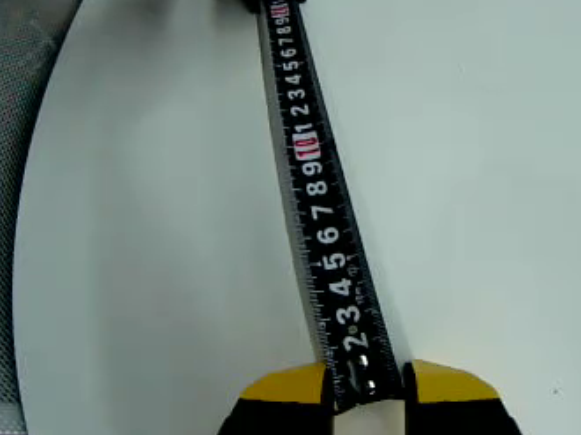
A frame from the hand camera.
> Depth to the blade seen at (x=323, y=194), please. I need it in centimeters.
The blade seen at (x=323, y=194) is at a depth of 14.2 centimeters.
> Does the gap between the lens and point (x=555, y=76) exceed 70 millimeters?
Yes
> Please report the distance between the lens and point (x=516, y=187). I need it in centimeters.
Looking through the camera, point (x=516, y=187) is about 13.8 centimeters away.
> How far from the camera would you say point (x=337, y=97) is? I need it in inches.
The camera sees point (x=337, y=97) at a depth of 6.8 inches.
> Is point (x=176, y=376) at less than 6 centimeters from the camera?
No
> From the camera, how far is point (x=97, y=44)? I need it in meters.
Point (x=97, y=44) lies at roughly 0.238 meters from the camera.
